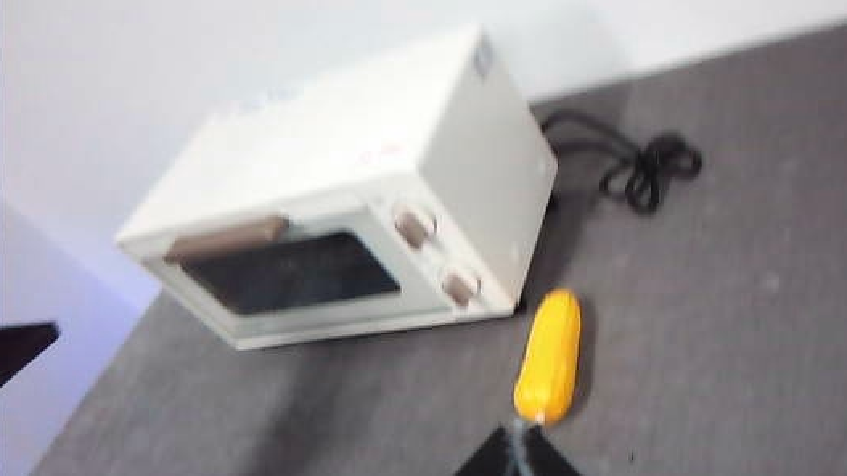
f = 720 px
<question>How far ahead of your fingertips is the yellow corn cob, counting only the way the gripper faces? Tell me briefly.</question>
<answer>Close to 37.7 centimeters.</answer>
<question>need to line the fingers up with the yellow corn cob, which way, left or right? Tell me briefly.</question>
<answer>Going by the photo, right.</answer>
